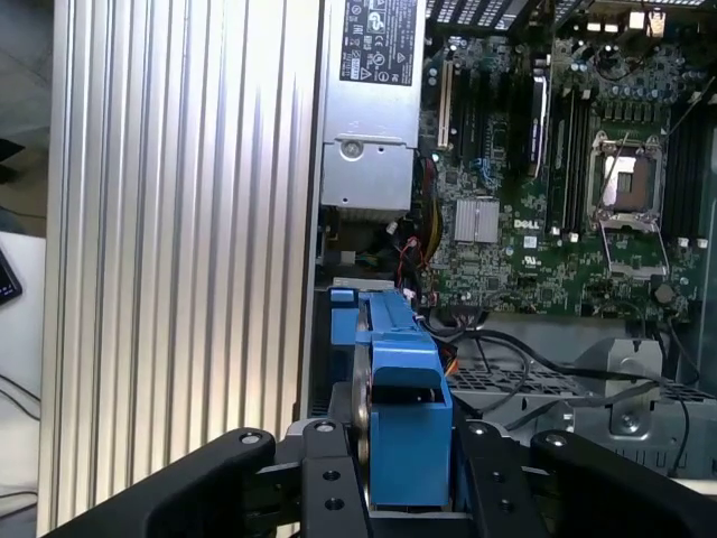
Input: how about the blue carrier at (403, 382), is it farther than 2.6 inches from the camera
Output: Yes
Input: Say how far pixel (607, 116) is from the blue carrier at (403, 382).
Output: I get 18.1 inches.
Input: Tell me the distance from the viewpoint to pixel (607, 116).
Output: About 17.8 inches.
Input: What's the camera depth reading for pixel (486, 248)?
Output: Around 18.1 inches.
